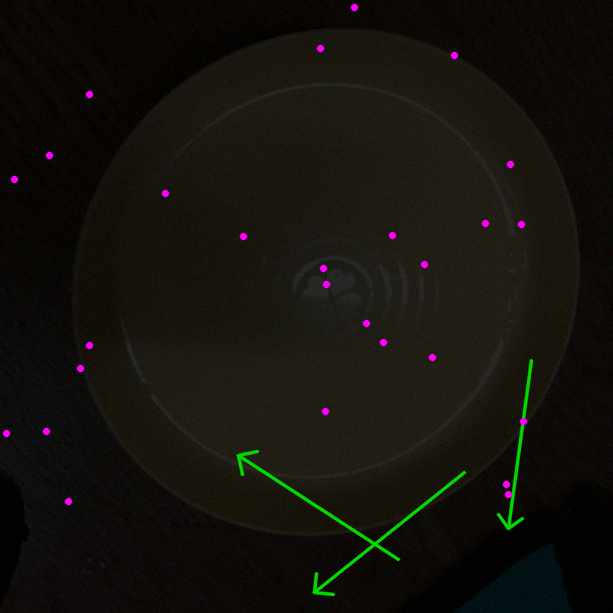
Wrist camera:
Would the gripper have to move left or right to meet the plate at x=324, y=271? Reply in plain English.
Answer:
In this image, the plate at x=324, y=271 sits on the gripper's right.
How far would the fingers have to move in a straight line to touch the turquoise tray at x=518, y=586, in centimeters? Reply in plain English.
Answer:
Distance from the fingertips to the turquoise tray at x=518, y=586: 24 cm.
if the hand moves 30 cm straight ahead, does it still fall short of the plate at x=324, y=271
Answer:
no
